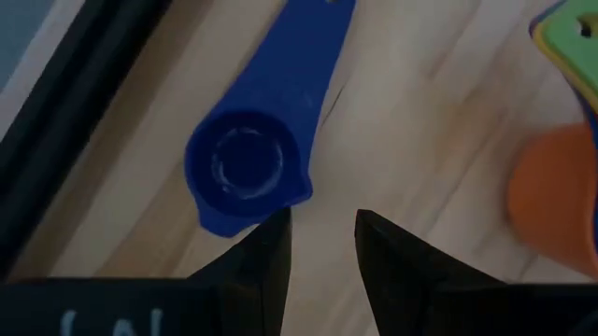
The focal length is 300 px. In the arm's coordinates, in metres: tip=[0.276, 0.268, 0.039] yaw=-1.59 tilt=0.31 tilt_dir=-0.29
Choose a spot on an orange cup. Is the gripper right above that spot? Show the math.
Orange cup: pixel (551, 194)
Where the gripper would land: (312, 201)
Gap right in the picture ≈ 0.122 m
Gap up in the picture ≈ 0.004 m
Picture right, in the arm's axes = (cos(yaw), sin(yaw)) = (cos(-1.59), sin(-1.59)) = (-0.019, -1.000)
Picture up, in the arm's axes = (-sin(yaw), cos(yaw)) = (1.000, -0.019)
Move = gap right × picture right + gap up × picture up = 0.122 × (-0.019, -1.000) + 0.004 × (1.000, -0.019) = (0.002, -0.122) m
New position = tip + move = (0.276, 0.268) + (0.002, -0.122) = (0.278, 0.146) m
Length of the move = √(0.002² + (-0.122)²) = 0.122 m
Lined up (within 0.02 m)? 0.122 ≥ 0.02, so no
